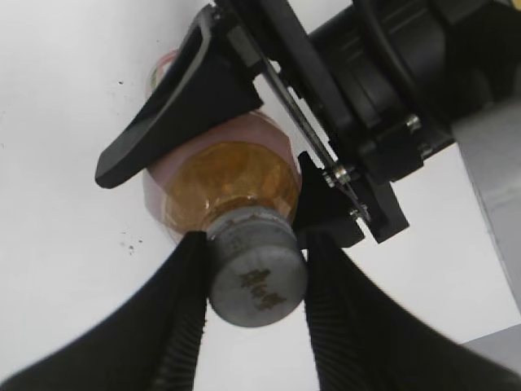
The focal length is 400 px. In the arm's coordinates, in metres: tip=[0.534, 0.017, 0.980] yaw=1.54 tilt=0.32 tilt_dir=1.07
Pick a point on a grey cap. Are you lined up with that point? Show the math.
Grey cap: at (256, 272)
Spot straight below the gripper: (258, 264)
Gap right in the picture: about -0.004 m
Gap up in the picture: about 0.010 m (as if seen from straight overhead; perspective puts the point's pixel below the landing spot)
Picture right, in the arm's axes = (cos(yaw), sin(yaw)) = (cos(1.54), sin(1.54)) = (0.031, 1.000)
Picture up, in the arm's axes = (-sin(yaw), cos(yaw)) = (-1.000, 0.031)
Move = gap right * picture right + gap up * picture up = -0.004 * (0.031, 1.000) + 0.010 * (-1.000, 0.031) = (-0.010, -0.004) m
Goal = tip + move = (0.534, 0.017) + (-0.010, -0.004) = (0.524, 0.013) m
Distance to move = sqrt((-0.010)^2 + (-0.004)^2) = 0.011 m
Lined up (within 0.02 m)? 0.011 < 0.02, so yes
